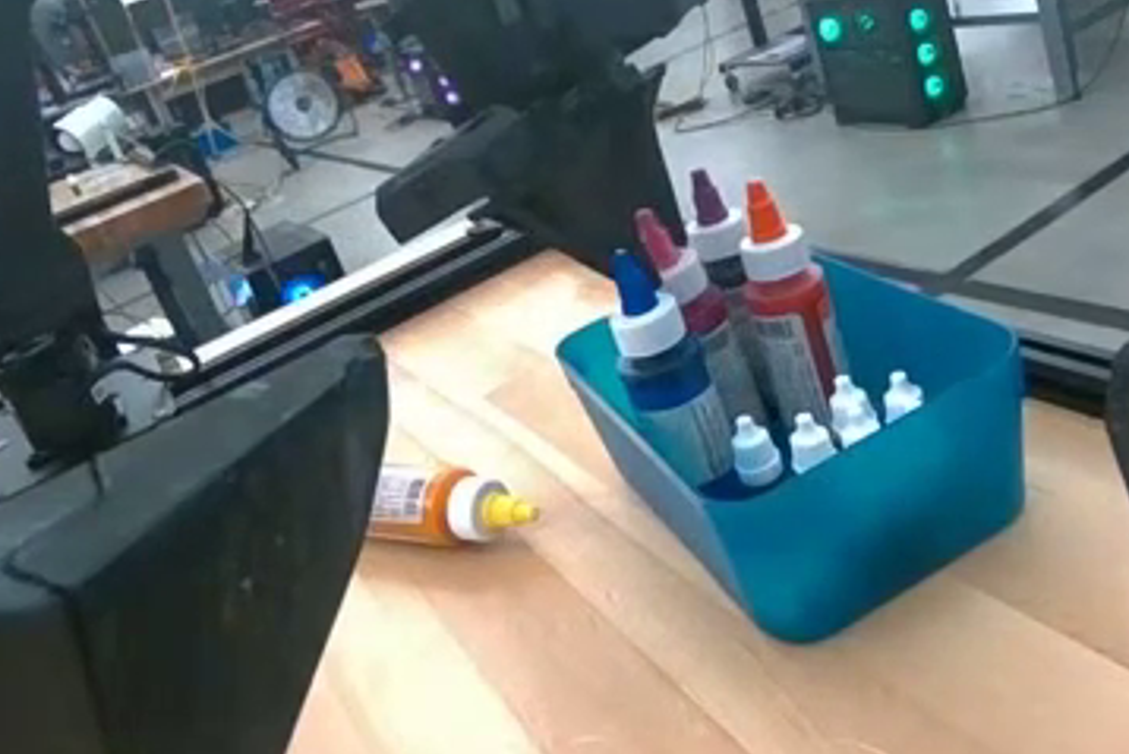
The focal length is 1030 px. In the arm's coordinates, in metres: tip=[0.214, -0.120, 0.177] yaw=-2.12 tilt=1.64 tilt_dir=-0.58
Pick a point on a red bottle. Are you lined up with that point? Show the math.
Red bottle: at (789, 291)
Spot straight below the gripper: below the image
Error right in the image ≈ 0.016 m
Error up in the image ≈ 0.270 m
Image right, in the arm's axes = (cos(yaw), sin(yaw)) = (cos(-2.12), sin(-2.12)) = (-0.522, -0.853)
Image up, in the arm's axes = (-sin(yaw), cos(yaw)) = (0.853, -0.522)
Move = error right × image right + error up × image up = 0.016 × (-0.522, -0.853) + 0.270 × (0.853, -0.522) = (0.222, -0.155) m
New position = tip + move = (0.214, -0.120) + (0.222, -0.155) = (0.436, -0.275) m
Distance to move = √(0.222² + (-0.155)²) = 0.271 m
Lined up (within 0.02 m)? 0.271 ≥ 0.02, so no
